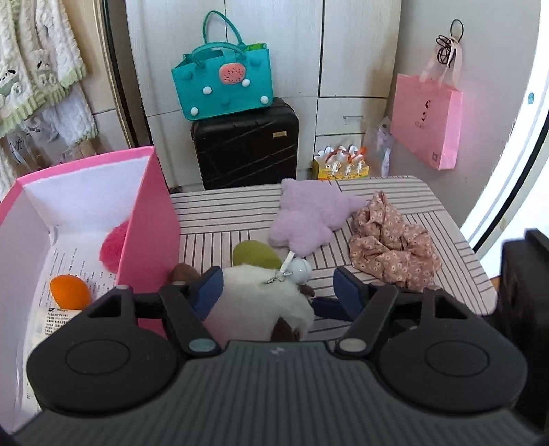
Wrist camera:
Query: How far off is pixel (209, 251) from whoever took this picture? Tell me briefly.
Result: Depth: 26.7 cm.
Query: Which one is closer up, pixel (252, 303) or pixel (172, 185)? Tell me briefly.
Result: I'd say pixel (252, 303).
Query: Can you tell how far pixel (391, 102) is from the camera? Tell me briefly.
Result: Roughly 100.7 cm.
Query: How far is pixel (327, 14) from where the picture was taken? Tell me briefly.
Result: About 73.2 cm from the camera.
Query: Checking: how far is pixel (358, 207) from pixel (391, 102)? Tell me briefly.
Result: I get 97.1 cm.
